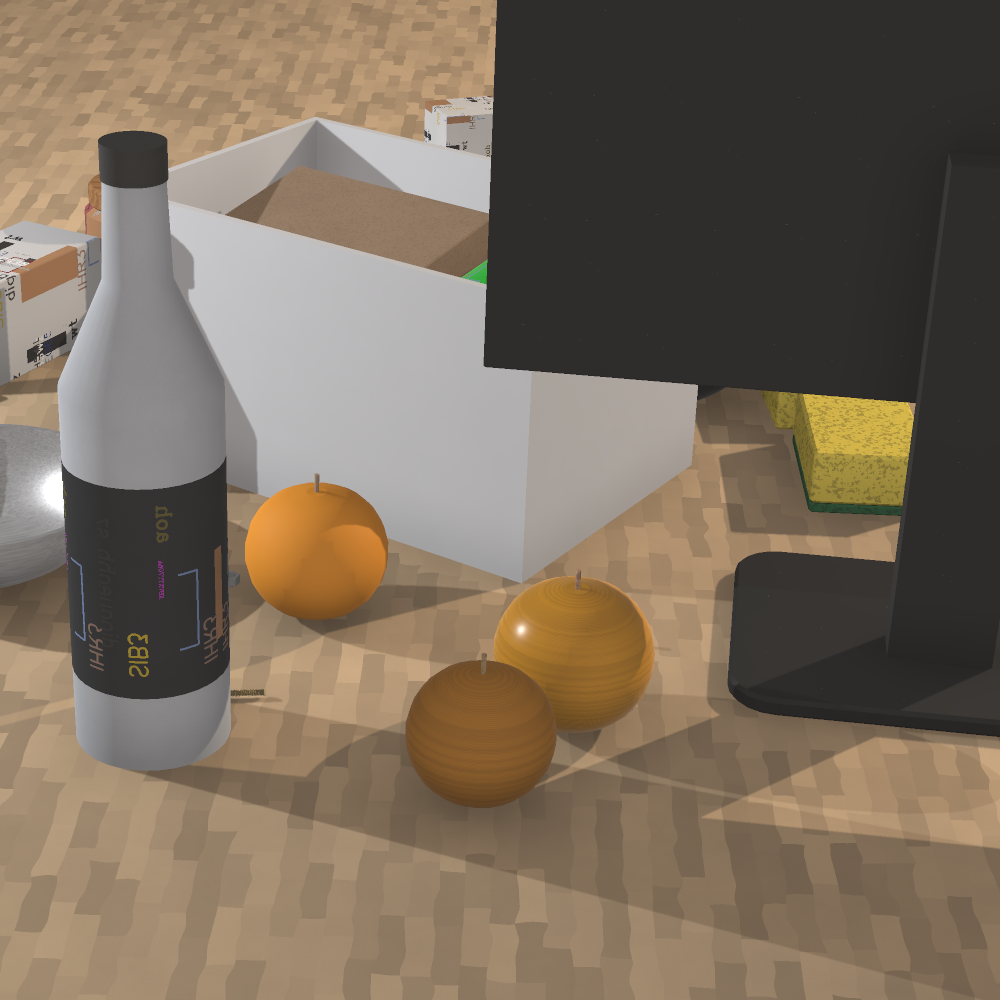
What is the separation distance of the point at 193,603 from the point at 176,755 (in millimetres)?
81

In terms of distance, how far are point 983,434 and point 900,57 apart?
0.192 meters

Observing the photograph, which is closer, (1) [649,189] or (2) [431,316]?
(1) [649,189]

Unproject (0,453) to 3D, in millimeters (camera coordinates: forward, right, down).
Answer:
(1300, -295, -27)

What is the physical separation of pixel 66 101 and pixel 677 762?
122.3 centimetres

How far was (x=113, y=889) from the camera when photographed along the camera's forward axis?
97.4cm

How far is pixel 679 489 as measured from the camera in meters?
1.366

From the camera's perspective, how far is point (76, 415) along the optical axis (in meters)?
0.989

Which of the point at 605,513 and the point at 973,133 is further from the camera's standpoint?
the point at 605,513

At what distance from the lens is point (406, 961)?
0.936 metres

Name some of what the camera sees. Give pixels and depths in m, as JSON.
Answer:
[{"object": "sponge", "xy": [852, 453], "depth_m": 1.329}]

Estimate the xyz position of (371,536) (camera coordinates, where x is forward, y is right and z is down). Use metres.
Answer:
(1.174, -0.068, 0.019)

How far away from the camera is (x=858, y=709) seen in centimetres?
112.0

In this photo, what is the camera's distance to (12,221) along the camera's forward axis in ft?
5.804

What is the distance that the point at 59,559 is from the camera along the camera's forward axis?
3.919 feet

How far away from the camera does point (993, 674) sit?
45.45 inches

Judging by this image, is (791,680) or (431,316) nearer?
(791,680)

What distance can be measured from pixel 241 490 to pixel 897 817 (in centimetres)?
48.0
